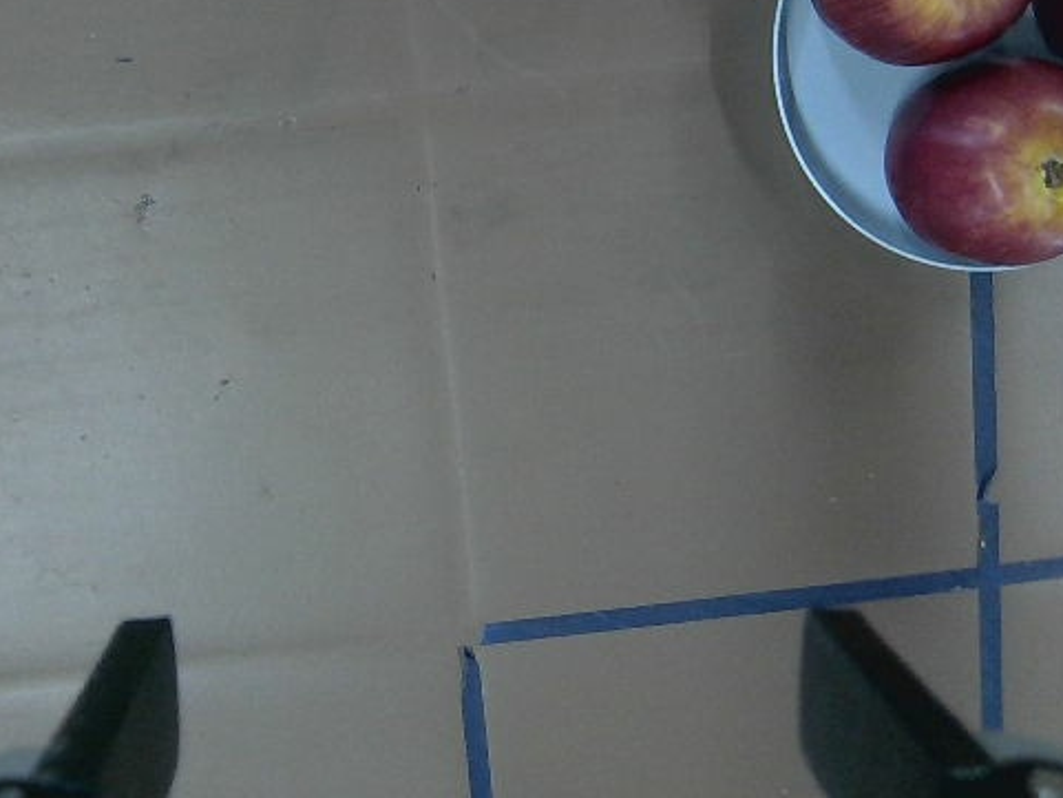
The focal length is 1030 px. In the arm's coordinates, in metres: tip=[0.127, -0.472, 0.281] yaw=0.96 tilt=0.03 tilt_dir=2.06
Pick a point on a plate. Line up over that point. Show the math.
Plate: pixel (836, 96)
Spot straight below the gripper: (430, 358)
Offset right in the picture ~ 0.167 m
Offset up in the picture ~ 0.107 m
Picture right, in the arm's axes = (cos(yaw), sin(yaw)) = (cos(0.96), sin(0.96)) = (0.574, 0.819)
Picture up, in the arm's axes = (-sin(yaw), cos(yaw)) = (-0.819, 0.574)
Move = offset right * picture right + offset up * picture up = 0.167 * (0.574, 0.819) + 0.107 * (-0.819, 0.574) = (0.008, 0.198) m
New position = tip + move = (0.127, -0.472) + (0.008, 0.198) = (0.135, -0.274) m
Length of the move = sqrt(0.008**2 + 0.198**2) = 0.198 m
Lined up before moving (within 0.02 m)? 0.198 >= 0.02, so no
